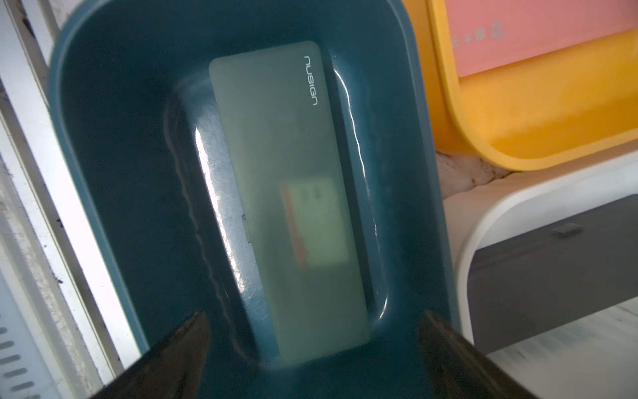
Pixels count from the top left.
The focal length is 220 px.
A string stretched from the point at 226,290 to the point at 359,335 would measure 10.6 cm.
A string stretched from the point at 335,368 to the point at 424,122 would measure 17.7 cm.
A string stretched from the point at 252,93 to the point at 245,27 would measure 3.2 cm.
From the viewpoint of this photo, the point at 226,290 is 17.6 cm away.
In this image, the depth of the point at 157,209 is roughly 13.7 cm.
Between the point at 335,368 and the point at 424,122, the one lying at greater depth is the point at 335,368.
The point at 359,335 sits 16.4 cm from the camera.
